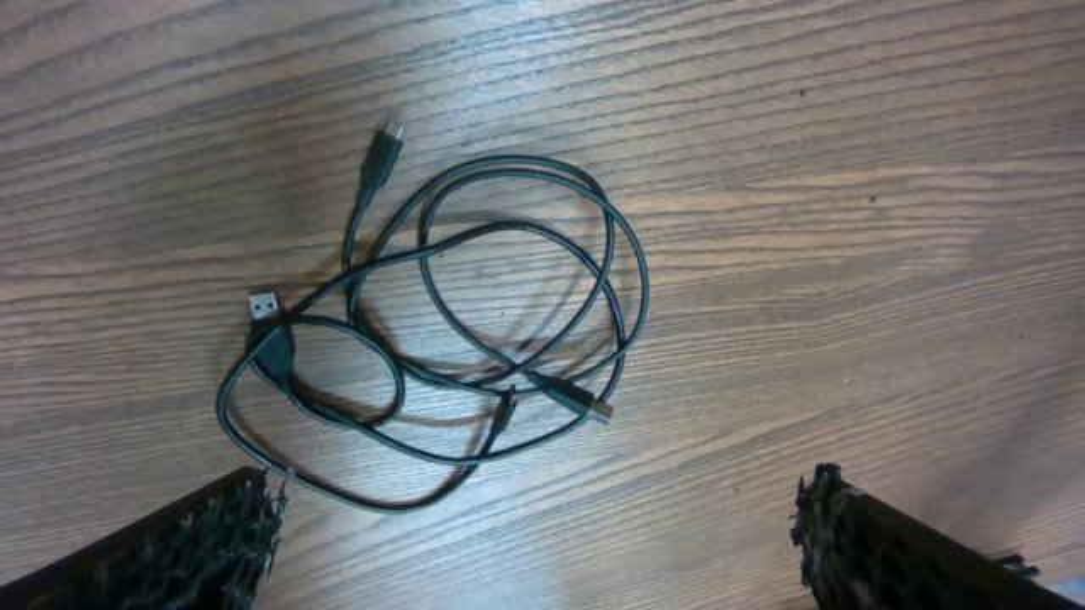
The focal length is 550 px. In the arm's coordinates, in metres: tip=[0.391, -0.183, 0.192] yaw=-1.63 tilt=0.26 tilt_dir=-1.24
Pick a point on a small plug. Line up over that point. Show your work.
Small plug: pixel (563, 390)
Going straight down, the gripper lands at: (451, 243)
Offset right in the picture ~ 0.054 m
Offset up in the picture ~ -0.080 m
Picture right, in the arm's axes = (cos(yaw), sin(yaw)) = (cos(-1.63), sin(-1.63)) = (-0.059, -0.998)
Picture up, in the arm's axes = (-sin(yaw), cos(yaw)) = (0.998, -0.059)
Move = offset right * picture right + offset up * picture up = 0.054 * (-0.059, -0.998) + (-0.080) * (0.998, -0.059) = (-0.083, -0.049) m
New position = tip + move = (0.391, -0.183) + (-0.083, -0.049) = (0.308, -0.232) m
Distance to move = sqrt((-0.083)**2 + (-0.049)**2) = 0.096 m
Lined up already (within 0.02 m)? 0.096 >= 0.02, so no
